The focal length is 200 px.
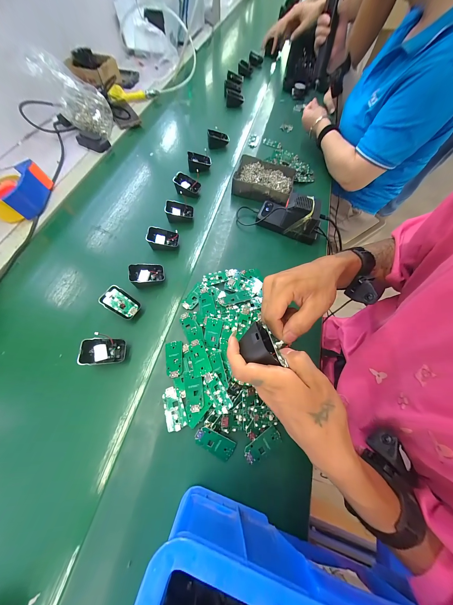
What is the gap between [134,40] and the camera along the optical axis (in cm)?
92.2

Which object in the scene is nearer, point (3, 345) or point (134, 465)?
point (134, 465)

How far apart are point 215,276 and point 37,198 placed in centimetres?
50.2

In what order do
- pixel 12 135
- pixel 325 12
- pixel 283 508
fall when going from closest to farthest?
1. pixel 283 508
2. pixel 325 12
3. pixel 12 135

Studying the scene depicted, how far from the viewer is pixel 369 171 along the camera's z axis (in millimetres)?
562

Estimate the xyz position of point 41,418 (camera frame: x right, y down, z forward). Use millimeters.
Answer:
(-359, 224, 387)

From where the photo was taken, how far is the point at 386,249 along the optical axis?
1.064 ft

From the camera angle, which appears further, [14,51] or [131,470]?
[14,51]

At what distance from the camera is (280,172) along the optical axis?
1.872 feet

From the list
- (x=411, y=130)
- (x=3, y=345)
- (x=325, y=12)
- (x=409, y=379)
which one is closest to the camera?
(x=409, y=379)

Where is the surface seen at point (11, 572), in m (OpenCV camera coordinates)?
(-0.287, 0.361, 0.266)

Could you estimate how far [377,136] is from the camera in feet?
1.670

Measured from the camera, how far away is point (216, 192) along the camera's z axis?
0.565 m

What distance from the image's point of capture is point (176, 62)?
35.41 inches

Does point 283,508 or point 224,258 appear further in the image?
point 224,258

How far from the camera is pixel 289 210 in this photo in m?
0.449

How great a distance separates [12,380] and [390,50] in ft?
3.852

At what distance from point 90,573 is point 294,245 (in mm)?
643

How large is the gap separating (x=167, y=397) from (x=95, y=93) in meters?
0.953

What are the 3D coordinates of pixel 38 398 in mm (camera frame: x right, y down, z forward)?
(-375, 192, 398)

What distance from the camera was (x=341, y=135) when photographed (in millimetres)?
616

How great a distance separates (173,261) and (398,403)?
469 millimetres

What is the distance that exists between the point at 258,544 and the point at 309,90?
1.333 meters
